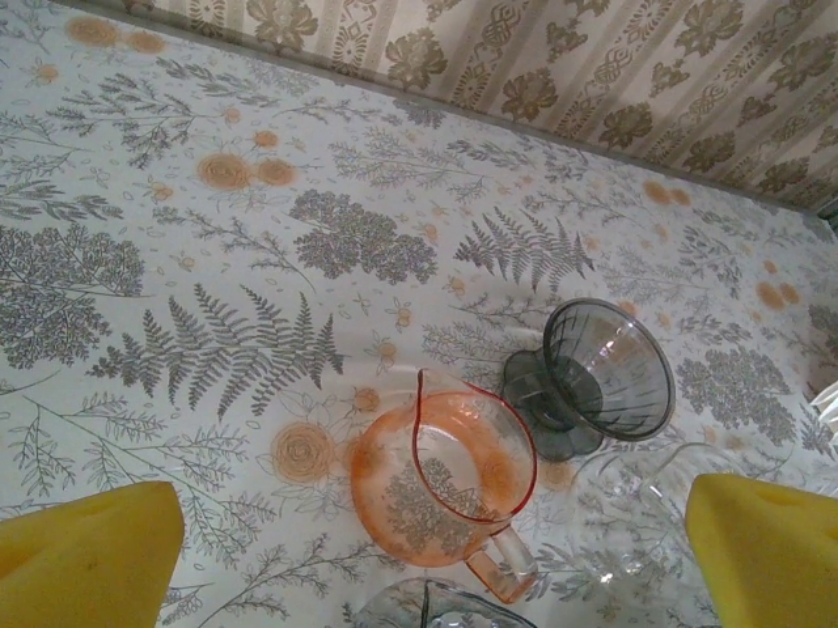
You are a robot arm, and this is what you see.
How much lateral travel brings the tool tip in line with the orange pitcher at (443, 465)?
Answer: 1.1 centimetres right
How much further along its pointing direction must the tool tip go to reach the level of the orange pitcher at (443, 465)?
Answer: 20.5 centimetres
